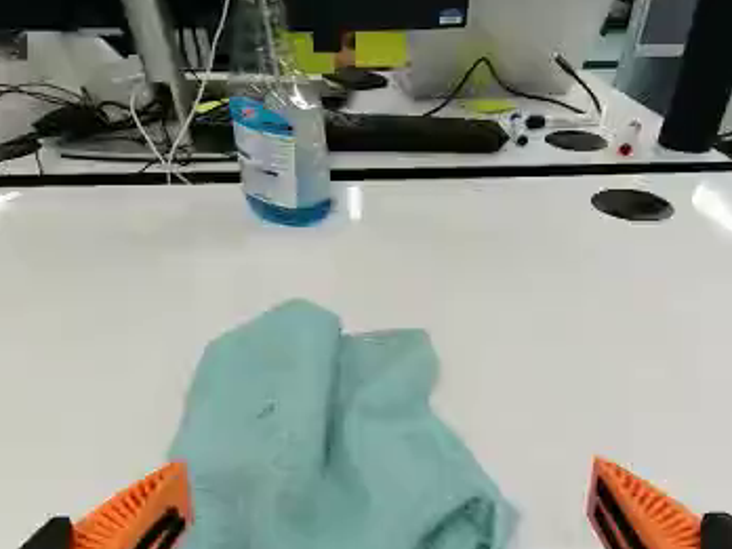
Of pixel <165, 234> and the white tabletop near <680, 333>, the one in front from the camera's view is the white tabletop near <680, 333>.
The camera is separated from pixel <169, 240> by 54.6 cm.
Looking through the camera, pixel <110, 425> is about 31.8 cm away.
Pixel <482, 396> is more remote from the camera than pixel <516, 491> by 6.9 cm.
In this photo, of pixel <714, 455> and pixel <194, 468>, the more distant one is pixel <714, 455>.
